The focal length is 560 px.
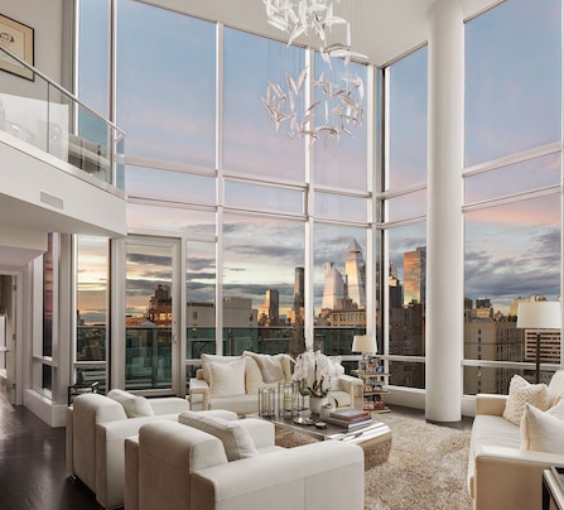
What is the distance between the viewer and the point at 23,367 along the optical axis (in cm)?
915

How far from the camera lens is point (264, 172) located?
9338 millimetres

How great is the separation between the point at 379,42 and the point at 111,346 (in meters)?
6.23

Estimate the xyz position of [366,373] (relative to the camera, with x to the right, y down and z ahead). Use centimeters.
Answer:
(128, 177, 839)

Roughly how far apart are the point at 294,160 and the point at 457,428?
5.01m

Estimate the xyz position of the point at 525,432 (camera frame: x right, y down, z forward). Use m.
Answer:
(1.53, 1.12, 3.45)

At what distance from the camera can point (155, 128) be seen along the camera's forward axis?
8.67m

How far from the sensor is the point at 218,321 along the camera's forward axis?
8948 mm

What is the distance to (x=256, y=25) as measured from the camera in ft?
29.0

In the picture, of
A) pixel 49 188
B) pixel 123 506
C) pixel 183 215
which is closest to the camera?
pixel 123 506

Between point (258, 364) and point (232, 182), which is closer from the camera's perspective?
point (258, 364)

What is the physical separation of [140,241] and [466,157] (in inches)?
199

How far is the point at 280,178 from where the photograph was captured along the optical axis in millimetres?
9397

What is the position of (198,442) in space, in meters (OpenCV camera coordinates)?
(-0.43, 0.99, 3.04)

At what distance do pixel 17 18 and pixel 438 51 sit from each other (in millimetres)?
5664

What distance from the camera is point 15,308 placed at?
379 inches

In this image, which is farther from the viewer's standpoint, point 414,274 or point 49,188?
point 414,274

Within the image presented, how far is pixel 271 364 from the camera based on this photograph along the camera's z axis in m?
7.73

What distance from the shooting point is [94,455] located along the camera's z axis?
14.6 feet

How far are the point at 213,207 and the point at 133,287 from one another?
5.65ft

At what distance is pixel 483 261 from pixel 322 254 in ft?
9.35

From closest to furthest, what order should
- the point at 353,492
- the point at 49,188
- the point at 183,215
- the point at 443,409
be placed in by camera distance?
the point at 353,492 < the point at 49,188 < the point at 443,409 < the point at 183,215

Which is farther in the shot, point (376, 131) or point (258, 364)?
point (376, 131)
